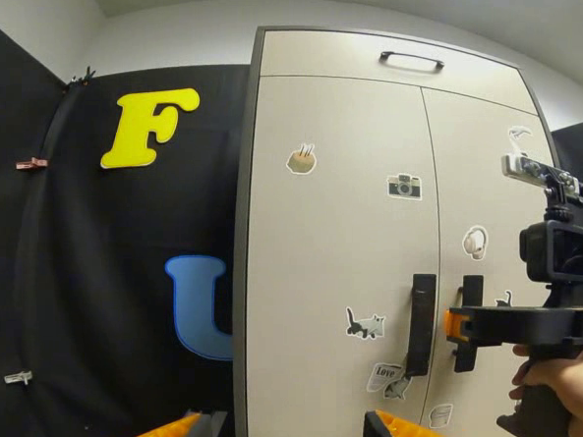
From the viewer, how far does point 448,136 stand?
43.9cm

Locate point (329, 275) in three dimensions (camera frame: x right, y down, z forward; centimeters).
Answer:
(4.8, 8.1, 39.5)

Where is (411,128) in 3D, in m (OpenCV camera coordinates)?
(0.177, -0.162, 0.442)

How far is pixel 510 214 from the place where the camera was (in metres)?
0.412

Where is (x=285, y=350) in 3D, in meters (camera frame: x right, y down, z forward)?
(-0.008, 0.190, 0.376)

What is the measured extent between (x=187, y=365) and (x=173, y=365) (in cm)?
4.1

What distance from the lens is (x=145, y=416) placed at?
70.9 centimetres

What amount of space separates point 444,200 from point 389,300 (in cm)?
18.0

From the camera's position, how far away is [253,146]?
0.430m

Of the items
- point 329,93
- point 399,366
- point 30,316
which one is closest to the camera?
point 399,366

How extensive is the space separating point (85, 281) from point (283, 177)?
2.253ft

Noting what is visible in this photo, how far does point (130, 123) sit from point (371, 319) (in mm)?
910

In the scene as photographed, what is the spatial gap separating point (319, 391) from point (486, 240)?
13.50 inches

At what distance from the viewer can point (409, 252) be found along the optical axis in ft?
1.318

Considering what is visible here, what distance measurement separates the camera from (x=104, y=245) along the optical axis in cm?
78.0

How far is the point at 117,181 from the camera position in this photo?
81.9 cm

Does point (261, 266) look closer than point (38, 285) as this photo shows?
Yes

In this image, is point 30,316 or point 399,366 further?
point 30,316

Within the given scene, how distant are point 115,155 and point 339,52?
2.278ft

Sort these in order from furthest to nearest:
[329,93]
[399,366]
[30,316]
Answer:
[30,316], [329,93], [399,366]

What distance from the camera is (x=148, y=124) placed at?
870mm

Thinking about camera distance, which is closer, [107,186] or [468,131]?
[468,131]

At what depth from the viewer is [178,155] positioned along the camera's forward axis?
866 millimetres
